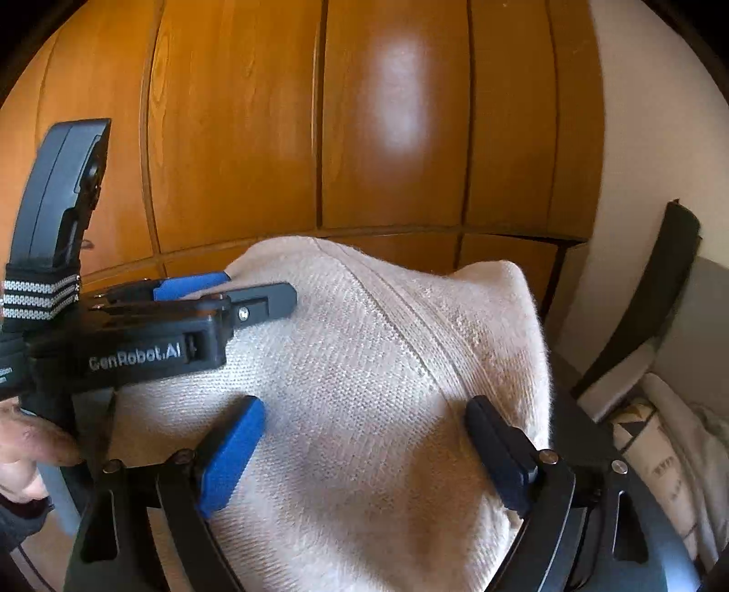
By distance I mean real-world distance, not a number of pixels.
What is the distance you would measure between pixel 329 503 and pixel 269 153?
1.947 feet

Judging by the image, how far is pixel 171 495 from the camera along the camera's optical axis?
0.166ft

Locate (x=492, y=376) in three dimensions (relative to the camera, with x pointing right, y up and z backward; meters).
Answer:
(0.057, -0.027, -0.113)

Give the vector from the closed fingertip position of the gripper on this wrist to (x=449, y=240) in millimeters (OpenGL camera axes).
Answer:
(226, 236, -570)

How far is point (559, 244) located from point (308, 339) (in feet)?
3.247

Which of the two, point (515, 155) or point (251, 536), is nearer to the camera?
point (251, 536)

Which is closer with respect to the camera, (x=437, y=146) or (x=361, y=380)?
(x=361, y=380)

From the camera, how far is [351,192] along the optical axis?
1.897 feet

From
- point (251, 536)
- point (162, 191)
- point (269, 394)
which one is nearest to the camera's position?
point (251, 536)

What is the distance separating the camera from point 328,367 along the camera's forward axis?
121 mm

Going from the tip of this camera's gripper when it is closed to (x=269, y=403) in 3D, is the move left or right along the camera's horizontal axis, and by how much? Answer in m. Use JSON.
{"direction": "left", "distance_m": 0.041}

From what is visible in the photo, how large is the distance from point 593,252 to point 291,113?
3.805 ft

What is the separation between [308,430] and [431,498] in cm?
5.6

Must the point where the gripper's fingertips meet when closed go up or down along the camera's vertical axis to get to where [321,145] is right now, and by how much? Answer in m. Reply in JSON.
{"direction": "up", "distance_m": 0.393}

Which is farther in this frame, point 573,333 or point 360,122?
point 573,333

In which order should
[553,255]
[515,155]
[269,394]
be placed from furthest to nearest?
[553,255] → [515,155] → [269,394]

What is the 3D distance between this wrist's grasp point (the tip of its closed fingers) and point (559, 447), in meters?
0.378

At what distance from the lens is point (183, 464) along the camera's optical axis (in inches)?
2.51

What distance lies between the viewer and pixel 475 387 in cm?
11.2

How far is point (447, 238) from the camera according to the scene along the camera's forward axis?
0.696 metres

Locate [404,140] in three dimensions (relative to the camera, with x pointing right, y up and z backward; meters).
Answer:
(0.093, 0.394, -0.536)

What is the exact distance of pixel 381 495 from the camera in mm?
89

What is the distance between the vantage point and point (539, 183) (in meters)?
0.659

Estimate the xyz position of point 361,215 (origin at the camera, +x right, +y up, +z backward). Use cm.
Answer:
(-0.5, 22.9, -61.4)

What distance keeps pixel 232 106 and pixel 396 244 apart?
502 millimetres

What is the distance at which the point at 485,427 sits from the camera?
9.0cm

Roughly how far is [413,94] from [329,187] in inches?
11.81
